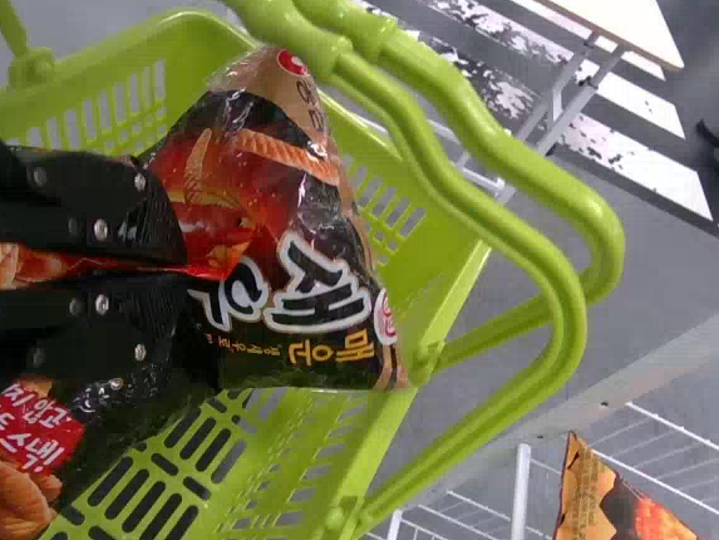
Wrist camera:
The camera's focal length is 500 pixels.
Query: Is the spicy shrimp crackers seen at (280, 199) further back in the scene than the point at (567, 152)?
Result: No.
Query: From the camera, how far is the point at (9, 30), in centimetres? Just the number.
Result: 20.1
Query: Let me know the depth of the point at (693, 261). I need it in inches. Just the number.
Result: 80.9
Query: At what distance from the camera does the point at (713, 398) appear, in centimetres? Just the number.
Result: 163.5
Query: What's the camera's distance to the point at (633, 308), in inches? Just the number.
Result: 69.7
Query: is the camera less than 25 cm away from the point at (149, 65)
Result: No.
